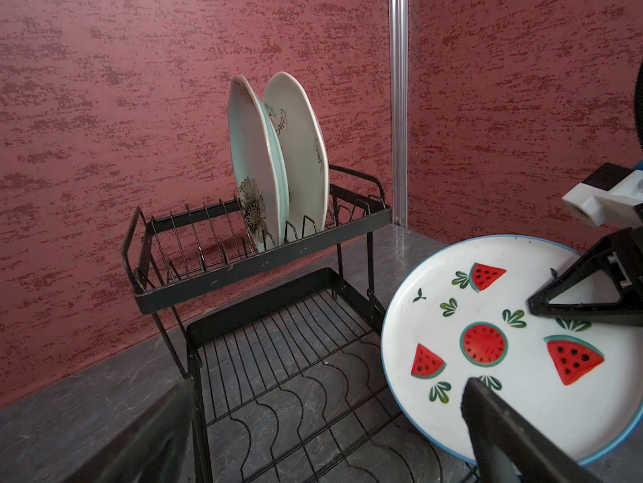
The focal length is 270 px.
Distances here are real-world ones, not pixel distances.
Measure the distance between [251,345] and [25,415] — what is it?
0.362m

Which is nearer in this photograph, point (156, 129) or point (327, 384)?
point (327, 384)

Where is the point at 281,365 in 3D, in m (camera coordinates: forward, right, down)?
(0.427, -0.063, 0.181)

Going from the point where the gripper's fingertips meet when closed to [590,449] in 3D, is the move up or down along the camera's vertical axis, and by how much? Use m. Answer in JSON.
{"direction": "down", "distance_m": 0.070}

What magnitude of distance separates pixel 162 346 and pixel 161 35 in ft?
1.680

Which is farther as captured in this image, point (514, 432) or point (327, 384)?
point (327, 384)

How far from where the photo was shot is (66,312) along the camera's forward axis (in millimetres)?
494

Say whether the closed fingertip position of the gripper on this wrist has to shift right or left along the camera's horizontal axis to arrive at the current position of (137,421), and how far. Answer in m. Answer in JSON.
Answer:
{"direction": "left", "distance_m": 0.052}

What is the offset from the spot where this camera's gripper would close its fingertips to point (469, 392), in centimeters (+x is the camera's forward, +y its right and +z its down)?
(-0.5, 4.8, -0.4)

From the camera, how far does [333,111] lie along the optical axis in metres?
0.668

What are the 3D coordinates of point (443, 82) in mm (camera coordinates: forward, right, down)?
(655, 299, -363)

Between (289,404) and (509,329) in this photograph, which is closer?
(509,329)

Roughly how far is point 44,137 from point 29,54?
101mm

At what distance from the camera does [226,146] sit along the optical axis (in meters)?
0.553

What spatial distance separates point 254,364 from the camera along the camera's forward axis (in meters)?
0.437

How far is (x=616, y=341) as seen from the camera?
7.39 inches

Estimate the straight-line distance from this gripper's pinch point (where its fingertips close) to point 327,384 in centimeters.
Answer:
32.4

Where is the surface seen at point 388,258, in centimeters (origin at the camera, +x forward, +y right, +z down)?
(69.5, 17.1, 4.0)

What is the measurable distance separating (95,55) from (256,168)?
30.9 cm

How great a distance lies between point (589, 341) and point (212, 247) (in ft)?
1.964

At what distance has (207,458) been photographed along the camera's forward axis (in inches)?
12.08

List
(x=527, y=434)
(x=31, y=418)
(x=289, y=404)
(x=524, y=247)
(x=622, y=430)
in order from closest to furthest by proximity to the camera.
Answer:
1. (x=527, y=434)
2. (x=622, y=430)
3. (x=524, y=247)
4. (x=289, y=404)
5. (x=31, y=418)

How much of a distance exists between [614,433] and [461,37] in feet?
2.281

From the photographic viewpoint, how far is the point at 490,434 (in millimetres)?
78

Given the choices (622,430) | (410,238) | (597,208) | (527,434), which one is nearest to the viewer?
(527,434)

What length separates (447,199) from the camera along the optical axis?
29.43 inches

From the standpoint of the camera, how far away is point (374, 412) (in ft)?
1.127
